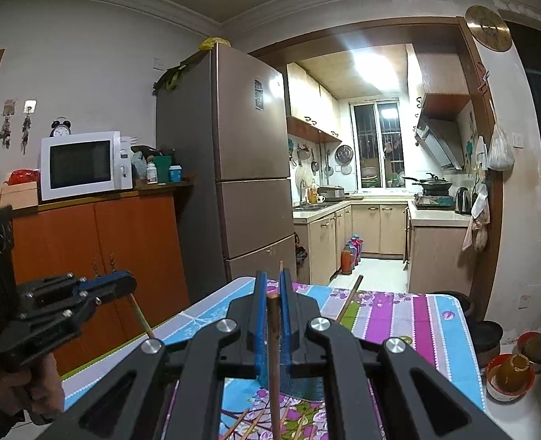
From the lens, the table at (422, 313) is about 51 centimeters away.
The spot at (284, 184) is more remote from the camera than the spot at (93, 282) by 124 centimeters.
The spot at (403, 134) is at a depth of 297 centimeters.
Between the table at (422, 313) and the spot at (93, 282), the distance is 68 centimeters.
Between the spot at (76, 216) and the spot at (383, 227), the one closer to the camera is the spot at (76, 216).
Comparing the spot at (266, 36) and the spot at (135, 61), the more distant object is the spot at (266, 36).
